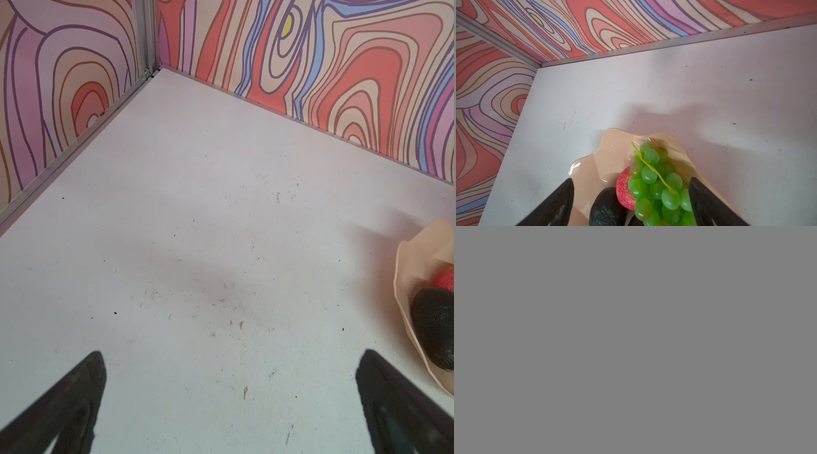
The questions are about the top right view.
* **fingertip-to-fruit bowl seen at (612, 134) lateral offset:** Left by 0.029 m
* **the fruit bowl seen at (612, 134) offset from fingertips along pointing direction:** 0.118 m
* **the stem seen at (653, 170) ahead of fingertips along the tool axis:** 0.046 m
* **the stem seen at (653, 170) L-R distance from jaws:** Right by 0.029 m
